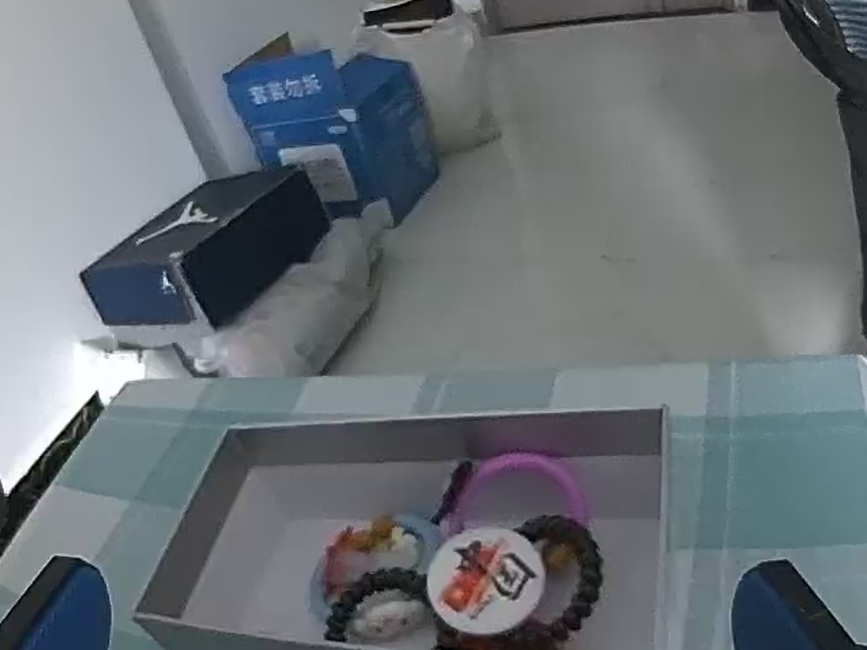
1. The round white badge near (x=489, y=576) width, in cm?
About 4.2 cm
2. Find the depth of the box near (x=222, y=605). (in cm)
About 28.9 cm
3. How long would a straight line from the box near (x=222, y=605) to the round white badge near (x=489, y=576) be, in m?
About 0.112 m
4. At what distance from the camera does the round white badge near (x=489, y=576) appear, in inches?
About 10.2 in
